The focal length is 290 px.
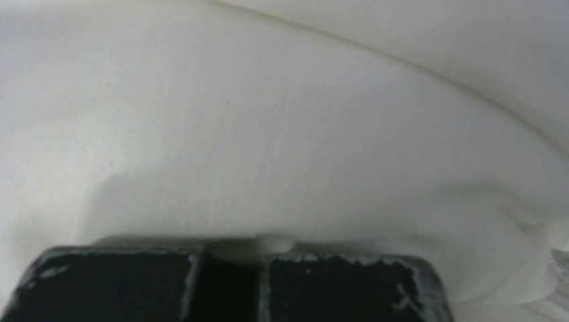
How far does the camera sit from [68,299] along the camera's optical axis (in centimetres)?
2.9

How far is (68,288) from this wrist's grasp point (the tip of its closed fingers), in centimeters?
12.1

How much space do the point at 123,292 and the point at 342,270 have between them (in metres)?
0.023

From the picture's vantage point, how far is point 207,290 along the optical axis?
3.4cm

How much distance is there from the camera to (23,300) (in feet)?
0.091

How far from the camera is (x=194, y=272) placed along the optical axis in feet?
0.107

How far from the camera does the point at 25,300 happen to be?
2.8 centimetres

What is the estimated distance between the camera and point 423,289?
3.1 centimetres

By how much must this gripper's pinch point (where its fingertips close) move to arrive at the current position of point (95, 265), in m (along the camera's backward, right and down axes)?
(0.117, -0.015, -0.006)

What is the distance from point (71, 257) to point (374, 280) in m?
0.034

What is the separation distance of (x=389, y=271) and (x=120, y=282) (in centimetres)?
3.0

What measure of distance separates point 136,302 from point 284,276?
1.5 centimetres

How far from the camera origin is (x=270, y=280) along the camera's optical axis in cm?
3.1

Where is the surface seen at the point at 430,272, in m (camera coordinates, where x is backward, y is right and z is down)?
(-0.033, 0.017, 0.013)

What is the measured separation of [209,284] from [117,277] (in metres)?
0.010

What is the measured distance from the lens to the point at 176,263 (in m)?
0.032

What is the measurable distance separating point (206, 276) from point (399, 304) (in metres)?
0.022

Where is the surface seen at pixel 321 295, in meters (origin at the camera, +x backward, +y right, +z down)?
(-0.031, 0.004, 0.014)

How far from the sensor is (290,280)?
0.103 ft

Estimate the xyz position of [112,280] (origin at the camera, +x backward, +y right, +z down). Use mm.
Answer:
(-31, -19, 13)
